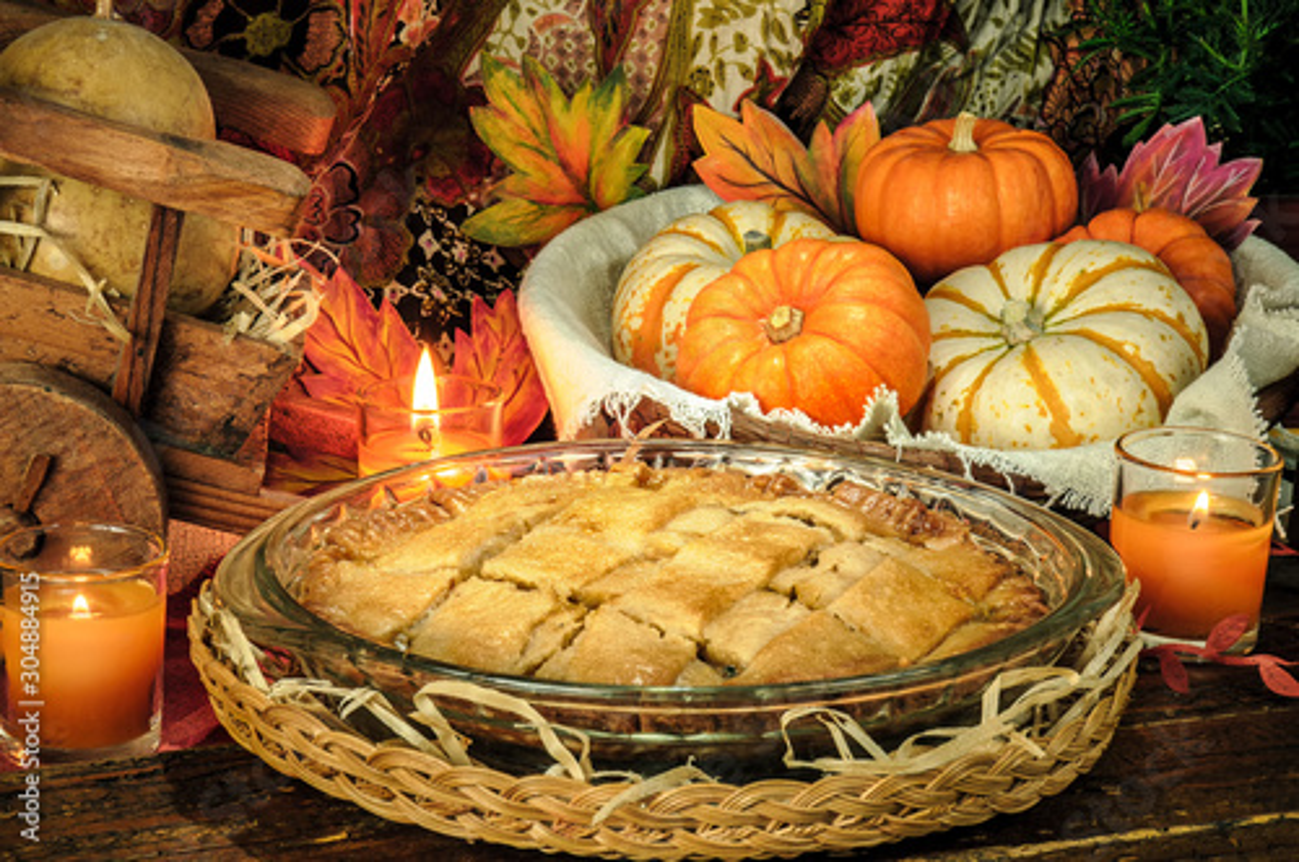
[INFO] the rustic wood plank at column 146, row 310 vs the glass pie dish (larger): The glass pie dish.
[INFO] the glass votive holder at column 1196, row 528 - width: 4.9 cm.
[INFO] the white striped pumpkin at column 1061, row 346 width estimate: 10.3 cm.
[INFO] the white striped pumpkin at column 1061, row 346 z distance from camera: 76.1 cm.
